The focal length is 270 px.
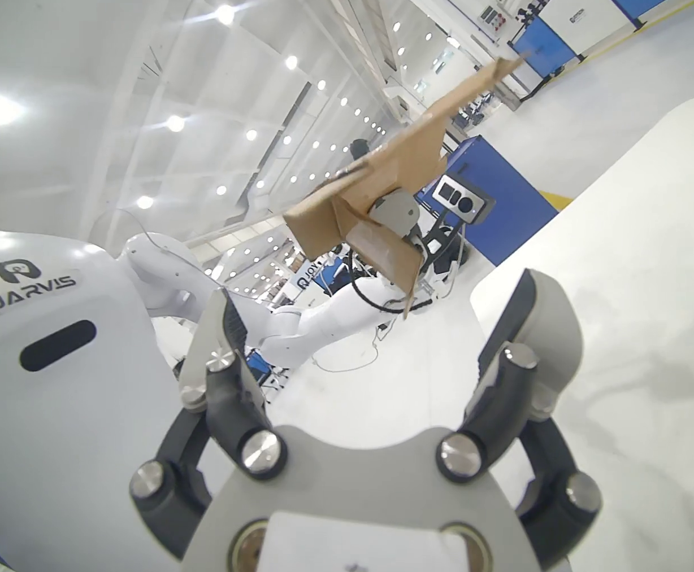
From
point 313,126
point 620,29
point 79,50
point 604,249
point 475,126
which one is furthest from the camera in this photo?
point 313,126

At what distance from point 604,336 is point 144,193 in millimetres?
5184

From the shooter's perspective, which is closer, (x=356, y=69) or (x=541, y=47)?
(x=541, y=47)

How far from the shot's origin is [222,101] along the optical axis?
13.132 ft

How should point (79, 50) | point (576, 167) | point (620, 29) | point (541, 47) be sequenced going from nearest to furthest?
point (576, 167)
point (79, 50)
point (620, 29)
point (541, 47)

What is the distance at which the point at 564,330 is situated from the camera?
0.244 feet

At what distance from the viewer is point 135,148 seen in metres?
3.440

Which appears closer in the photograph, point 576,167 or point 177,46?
point 576,167

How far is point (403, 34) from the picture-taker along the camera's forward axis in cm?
473.7

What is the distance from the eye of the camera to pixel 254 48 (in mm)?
3770

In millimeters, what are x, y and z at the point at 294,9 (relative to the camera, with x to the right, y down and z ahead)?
(-821, -4301, 3774)

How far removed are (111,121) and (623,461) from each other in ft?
15.054

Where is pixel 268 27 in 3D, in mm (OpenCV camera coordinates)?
(-1184, -3883, 3702)

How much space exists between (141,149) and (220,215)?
2.073 m

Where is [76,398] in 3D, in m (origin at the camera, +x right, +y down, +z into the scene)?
(-0.250, 0.105, 0.244)

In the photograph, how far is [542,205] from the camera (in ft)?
3.974

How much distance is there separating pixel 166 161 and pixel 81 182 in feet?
3.790

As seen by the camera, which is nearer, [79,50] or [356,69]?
[79,50]

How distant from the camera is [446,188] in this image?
0.306 m

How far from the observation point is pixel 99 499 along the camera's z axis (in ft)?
0.778

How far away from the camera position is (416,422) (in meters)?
1.486

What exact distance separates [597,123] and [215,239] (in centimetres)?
600.2

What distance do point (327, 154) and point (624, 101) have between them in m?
4.985
